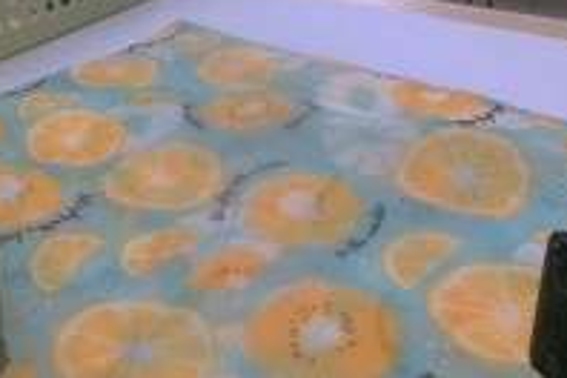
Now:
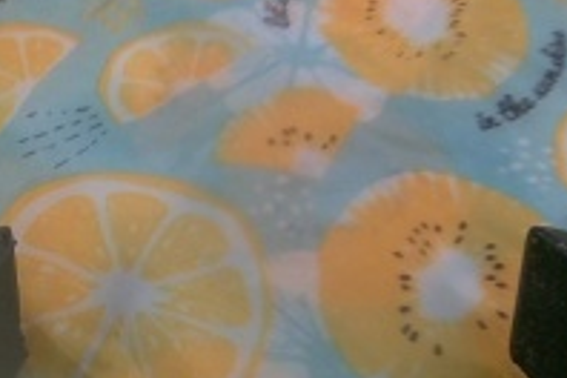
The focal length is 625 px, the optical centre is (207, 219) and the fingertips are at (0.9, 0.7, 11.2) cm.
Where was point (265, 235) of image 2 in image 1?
[213, 319]
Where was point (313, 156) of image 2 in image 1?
[239, 279]
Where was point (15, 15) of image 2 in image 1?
[68, 229]
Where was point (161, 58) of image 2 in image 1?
[151, 243]
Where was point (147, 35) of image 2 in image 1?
[143, 233]
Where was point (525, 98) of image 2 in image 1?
[362, 239]
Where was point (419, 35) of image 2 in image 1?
[299, 215]
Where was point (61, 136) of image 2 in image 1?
[96, 283]
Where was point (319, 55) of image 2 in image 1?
[241, 232]
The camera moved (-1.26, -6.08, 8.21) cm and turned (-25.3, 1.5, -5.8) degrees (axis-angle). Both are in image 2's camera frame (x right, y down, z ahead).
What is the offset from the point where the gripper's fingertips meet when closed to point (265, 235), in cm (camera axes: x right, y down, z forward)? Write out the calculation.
Match in image 1: (213, 319)
Lens distortion: small
With the camera's turn undone = (213, 319) rotated by (25.3, -1.5, 5.8) degrees = (200, 37)
Shift in y = 37 − 235 = -198 px
Pixels from centre = 37 − 219 = -182 px
Depth = (focal length × move down − pixels from centre × move ahead) / shift = (625 × (-6.08) − (-182) × 8.21) / (-198) = (-3800 − (-1494.22)) / (-198) = -2305.78 / (-198) = 11.6 cm
Right of the camera = (x − centre x) × depth / focal length = (265 − 207) × 11.6 / 625 = 1.1 cm
Down from the camera = (y − centre y) × depth / focal length = (235 − 219) × 11.6 / 625 = 0.3 cm
From the fingertips = (right, down, depth) − fingertips = (1.1, 0.3, 11.6) − (0.9, 0.7, 11.2) = (0.2, -0.4, 0.4) cm
Between the fingers? maybe
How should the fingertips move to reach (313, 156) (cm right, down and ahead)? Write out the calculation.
Match in image 1: (239, 279)
Lens distortion: small
With the camera's turn undone = (239, 279) rotated by (25.3, -1.5, 5.8) degrees = (232, -3)
Shift in y = -3 − 156 = -159 px
Pixels from centre = -3 − 219 = -222 px
Depth = (focal length × move down − pixels from centre × move ahead) / shift = (625 × (-6.08) − (-222) × 8.21) / (-159) = (-3800 − (-1822.62)) / (-159) = -1977.38 / (-159) = 12.4 cm
Right of the camera = (x − centre x) × depth / focal length = (313 − 207) × 12.4 / 625 = 2.1 cm
Down from the camera = (y − centre y) × depth / focal length = (156 − 219) × 12.4 / 625 = -1.2 cm
From the fingertips = (right, down, depth) − fingertips = (2.1, -1.2, 12.4) − (0.9, 0.7, 11.2) = (1.2, -1.9, 1.2) cm
Between the fingers? no
